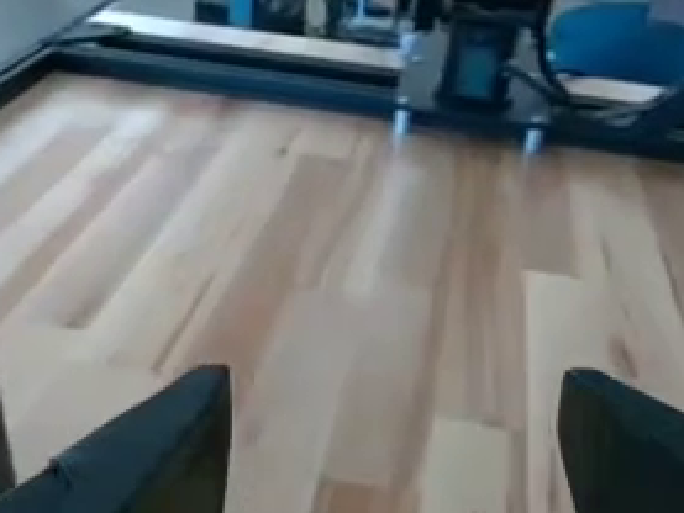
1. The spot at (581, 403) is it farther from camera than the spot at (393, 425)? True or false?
false
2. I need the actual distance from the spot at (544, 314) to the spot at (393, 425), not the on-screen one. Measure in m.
0.131
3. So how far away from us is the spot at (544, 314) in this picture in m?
0.452
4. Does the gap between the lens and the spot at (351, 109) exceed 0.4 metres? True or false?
true
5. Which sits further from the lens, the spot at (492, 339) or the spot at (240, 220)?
spot at (240, 220)
